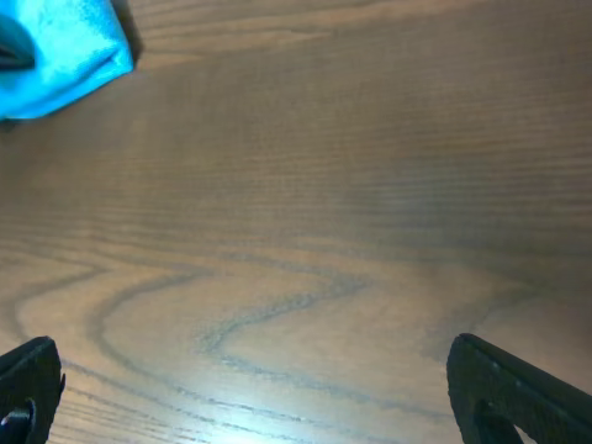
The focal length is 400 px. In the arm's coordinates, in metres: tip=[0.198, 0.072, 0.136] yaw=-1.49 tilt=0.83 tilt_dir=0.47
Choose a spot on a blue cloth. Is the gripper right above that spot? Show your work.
Blue cloth: at (83, 51)
Going straight down, the gripper lands at: (348, 360)
Gap right in the picture ≈ -0.204 m
Gap up in the picture ≈ 0.251 m
Picture right, in the arm's axes = (cos(yaw), sin(yaw)) = (cos(-1.49), sin(-1.49)) = (0.081, -0.997)
Picture up, in the arm's axes = (-sin(yaw), cos(yaw)) = (0.997, 0.081)
Move = gap right × picture right + gap up × picture up = -0.204 × (0.081, -0.997) + 0.251 × (0.997, 0.081) = (0.234, 0.224) m
Goal = tip + move = (0.198, 0.072) + (0.234, 0.224) = (0.432, 0.296) m
Distance to move = √(0.234² + 0.224²) = 0.324 m
Lined up (within 0.02 m)? 0.324 ≥ 0.02, so no
